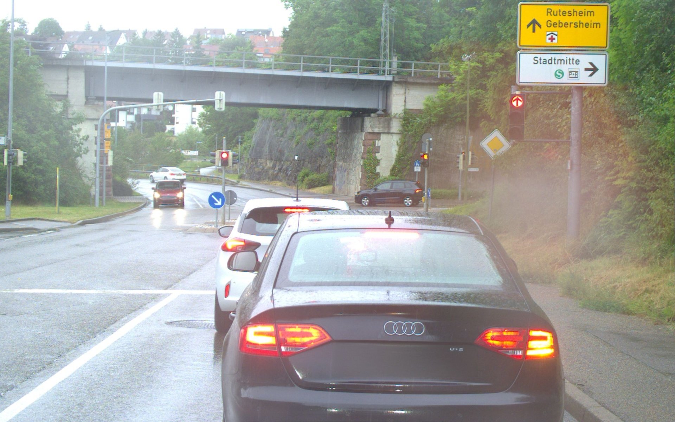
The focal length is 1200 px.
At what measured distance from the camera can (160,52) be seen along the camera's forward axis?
252 ft

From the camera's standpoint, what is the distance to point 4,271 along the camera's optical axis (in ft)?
71.4

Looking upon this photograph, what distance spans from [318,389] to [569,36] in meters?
16.5

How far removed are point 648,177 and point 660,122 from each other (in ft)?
5.59

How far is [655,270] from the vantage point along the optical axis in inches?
703

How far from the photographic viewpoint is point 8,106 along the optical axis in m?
65.6

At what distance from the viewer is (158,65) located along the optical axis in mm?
76866

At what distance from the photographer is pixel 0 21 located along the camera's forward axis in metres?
69.5

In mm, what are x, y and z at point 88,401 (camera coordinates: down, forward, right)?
(1367, 8494, -1740)

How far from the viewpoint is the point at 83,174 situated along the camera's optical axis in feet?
216

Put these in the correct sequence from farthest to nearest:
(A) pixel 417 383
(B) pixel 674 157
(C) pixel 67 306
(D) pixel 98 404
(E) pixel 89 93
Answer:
(E) pixel 89 93, (B) pixel 674 157, (C) pixel 67 306, (D) pixel 98 404, (A) pixel 417 383

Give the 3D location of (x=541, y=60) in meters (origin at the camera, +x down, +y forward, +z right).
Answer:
(-2.55, 21.15, 3.62)

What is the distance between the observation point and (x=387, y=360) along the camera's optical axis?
5.55 m

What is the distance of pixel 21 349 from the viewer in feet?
37.1

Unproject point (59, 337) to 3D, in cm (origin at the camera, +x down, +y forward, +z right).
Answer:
(131, 1217, -278)

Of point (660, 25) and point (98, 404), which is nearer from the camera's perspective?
point (98, 404)

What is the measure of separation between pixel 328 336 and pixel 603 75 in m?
16.5

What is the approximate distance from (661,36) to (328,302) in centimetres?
1986

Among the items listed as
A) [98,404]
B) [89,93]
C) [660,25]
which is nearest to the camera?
[98,404]

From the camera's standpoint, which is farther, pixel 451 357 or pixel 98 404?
pixel 98 404

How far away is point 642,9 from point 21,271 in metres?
13.2

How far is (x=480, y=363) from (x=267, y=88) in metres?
75.0

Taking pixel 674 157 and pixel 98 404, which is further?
pixel 674 157
